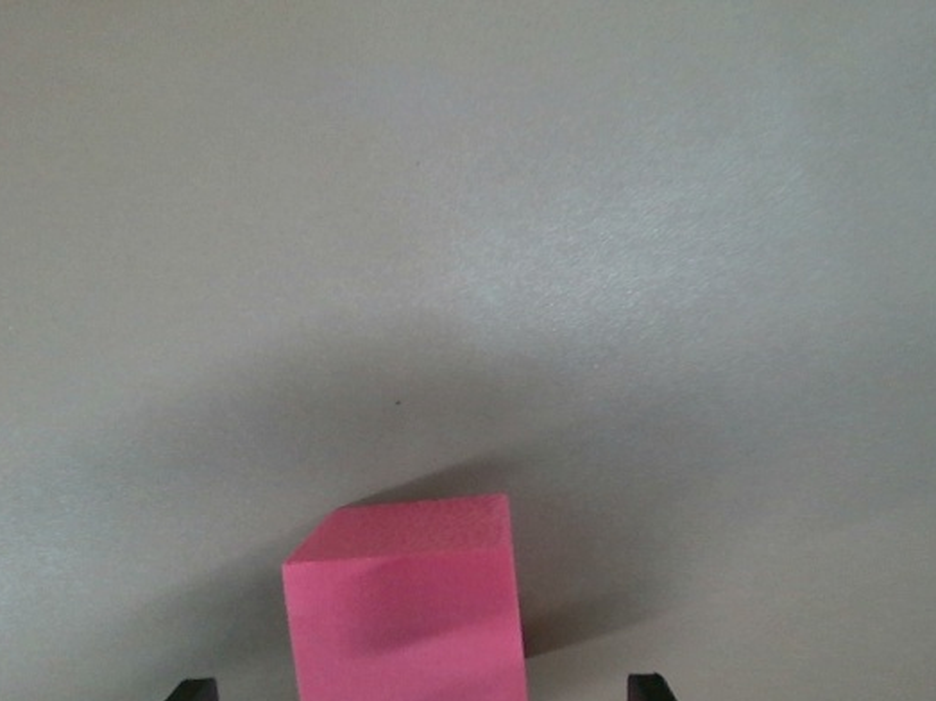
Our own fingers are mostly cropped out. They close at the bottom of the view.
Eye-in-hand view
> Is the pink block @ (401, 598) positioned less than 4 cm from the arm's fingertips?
Yes.
